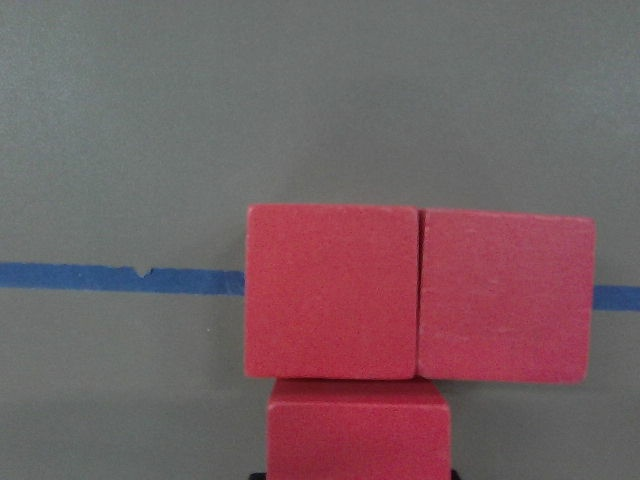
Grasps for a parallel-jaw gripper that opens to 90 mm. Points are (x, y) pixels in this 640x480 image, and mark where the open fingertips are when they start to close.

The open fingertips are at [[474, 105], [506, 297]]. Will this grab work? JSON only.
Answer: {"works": false, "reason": "finger_hits_object"}

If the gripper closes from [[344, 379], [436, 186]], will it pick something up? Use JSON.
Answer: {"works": true}

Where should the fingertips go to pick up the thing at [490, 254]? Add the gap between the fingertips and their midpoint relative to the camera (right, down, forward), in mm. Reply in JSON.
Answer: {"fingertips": [[395, 386], [404, 182]], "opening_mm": 74, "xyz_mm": [29, 16, 169]}

